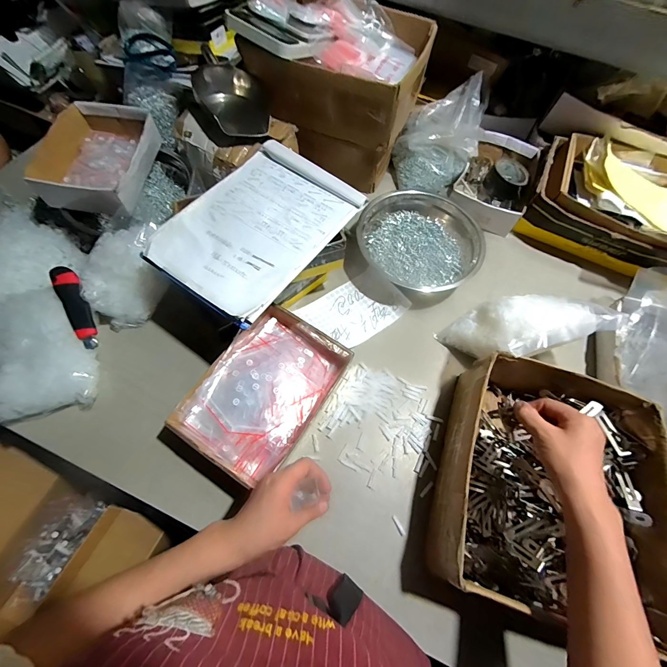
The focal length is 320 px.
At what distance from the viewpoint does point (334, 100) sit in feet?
2.037

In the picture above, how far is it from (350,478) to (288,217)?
1.418 ft

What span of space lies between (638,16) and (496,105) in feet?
0.859

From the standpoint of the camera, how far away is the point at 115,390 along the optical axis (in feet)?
1.817

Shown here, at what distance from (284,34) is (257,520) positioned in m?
0.779

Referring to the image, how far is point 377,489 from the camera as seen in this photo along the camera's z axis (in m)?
0.517

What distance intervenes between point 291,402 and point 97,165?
0.615 meters

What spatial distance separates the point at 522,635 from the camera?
1.450 feet

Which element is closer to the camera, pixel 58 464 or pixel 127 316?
pixel 127 316

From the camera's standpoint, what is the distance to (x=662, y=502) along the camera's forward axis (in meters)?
0.428

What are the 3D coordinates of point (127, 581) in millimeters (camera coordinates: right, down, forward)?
(-214, 258, 336)

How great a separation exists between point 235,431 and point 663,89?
3.428 feet

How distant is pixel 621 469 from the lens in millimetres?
476

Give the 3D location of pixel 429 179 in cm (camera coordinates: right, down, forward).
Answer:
(22.5, -35.8, 75.4)

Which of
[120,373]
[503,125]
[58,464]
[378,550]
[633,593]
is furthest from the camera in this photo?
[503,125]

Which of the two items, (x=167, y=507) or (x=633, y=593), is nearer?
(x=633, y=593)

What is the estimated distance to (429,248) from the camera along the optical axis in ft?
2.321

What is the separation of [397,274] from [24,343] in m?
0.664

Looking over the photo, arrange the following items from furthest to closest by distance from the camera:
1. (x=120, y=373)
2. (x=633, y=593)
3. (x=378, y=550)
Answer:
(x=120, y=373), (x=378, y=550), (x=633, y=593)

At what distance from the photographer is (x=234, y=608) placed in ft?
0.939

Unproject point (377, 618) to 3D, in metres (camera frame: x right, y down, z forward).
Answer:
(0.052, 0.335, 0.380)

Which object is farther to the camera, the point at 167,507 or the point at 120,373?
the point at 120,373

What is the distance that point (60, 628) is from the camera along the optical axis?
302mm
